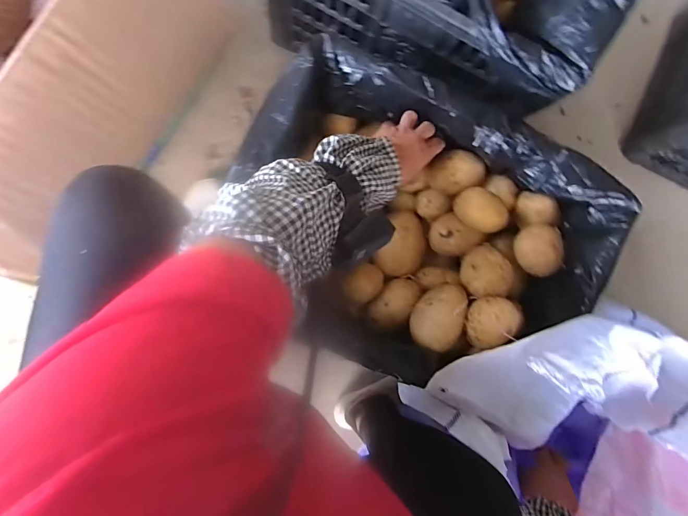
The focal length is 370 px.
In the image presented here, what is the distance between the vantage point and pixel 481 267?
21.04 inches

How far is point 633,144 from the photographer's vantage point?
2.700 ft

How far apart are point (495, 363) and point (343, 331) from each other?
193 millimetres

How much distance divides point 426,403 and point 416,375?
51 millimetres

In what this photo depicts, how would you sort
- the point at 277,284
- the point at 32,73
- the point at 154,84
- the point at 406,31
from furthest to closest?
the point at 406,31
the point at 154,84
the point at 32,73
the point at 277,284

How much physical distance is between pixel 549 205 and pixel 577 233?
56 millimetres

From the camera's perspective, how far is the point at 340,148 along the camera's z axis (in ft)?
1.250

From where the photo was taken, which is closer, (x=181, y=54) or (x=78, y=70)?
(x=78, y=70)

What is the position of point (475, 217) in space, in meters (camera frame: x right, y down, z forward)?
(0.186, -0.057, 0.523)

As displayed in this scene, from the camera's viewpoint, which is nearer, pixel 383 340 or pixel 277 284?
pixel 277 284

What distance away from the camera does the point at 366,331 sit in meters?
0.542

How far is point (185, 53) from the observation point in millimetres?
477

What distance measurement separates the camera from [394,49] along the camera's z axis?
1.962 ft

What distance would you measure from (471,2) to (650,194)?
65.0 cm

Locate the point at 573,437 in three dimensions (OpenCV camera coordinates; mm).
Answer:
(375, 294, 605)

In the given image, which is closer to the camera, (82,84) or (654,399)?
(82,84)

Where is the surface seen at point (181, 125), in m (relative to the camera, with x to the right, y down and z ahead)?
(-0.310, -0.253, 0.704)

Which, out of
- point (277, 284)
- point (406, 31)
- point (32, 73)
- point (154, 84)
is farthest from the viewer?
point (406, 31)

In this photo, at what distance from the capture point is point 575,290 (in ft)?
1.634

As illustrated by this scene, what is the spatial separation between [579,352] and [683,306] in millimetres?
708

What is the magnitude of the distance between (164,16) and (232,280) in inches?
15.97

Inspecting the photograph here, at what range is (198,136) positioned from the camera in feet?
2.344

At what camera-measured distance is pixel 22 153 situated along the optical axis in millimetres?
399
